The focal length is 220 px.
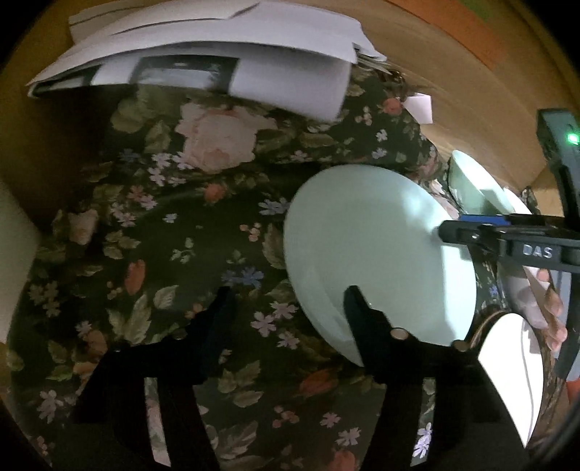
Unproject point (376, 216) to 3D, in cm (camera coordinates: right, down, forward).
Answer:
(7.8, -1.5, 18.9)

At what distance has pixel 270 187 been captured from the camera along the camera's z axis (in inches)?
7.02

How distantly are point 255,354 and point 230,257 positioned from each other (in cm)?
6.4

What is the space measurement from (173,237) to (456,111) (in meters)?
0.38

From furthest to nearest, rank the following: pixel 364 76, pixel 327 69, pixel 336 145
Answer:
1. pixel 336 145
2. pixel 364 76
3. pixel 327 69

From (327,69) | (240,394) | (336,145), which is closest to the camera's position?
(327,69)

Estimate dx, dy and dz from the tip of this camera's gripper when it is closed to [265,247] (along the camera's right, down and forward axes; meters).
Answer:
(-0.016, -0.025, 0.019)

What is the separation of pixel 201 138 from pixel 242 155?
30 mm

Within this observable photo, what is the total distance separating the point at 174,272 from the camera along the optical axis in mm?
126

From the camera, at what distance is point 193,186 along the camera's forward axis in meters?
0.15

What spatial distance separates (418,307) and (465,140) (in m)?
0.30

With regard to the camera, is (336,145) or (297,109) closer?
(297,109)

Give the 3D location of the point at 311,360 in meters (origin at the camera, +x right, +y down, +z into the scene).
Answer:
(0.012, 0.073, 0.113)

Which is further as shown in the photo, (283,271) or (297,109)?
(283,271)

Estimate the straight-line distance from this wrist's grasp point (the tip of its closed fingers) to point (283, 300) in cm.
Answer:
0.9

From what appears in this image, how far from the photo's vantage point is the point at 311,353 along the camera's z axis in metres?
0.12

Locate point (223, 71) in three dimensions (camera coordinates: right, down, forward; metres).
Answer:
(-0.023, -0.056, 0.059)

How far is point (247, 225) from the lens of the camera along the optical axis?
0.509 feet

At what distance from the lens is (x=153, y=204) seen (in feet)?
0.49

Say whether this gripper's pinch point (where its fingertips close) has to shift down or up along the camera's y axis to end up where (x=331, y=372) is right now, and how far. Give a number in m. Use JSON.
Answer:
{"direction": "down", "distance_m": 0.047}

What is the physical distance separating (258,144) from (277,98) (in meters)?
0.07

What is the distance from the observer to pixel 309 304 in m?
0.12

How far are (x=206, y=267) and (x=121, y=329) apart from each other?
2.86 inches

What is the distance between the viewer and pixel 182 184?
0.15 m

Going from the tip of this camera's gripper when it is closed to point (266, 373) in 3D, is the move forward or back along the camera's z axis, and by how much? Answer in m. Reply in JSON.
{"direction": "back", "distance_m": 0.026}

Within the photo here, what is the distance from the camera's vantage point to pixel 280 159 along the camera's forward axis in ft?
0.50

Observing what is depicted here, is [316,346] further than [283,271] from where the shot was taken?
No
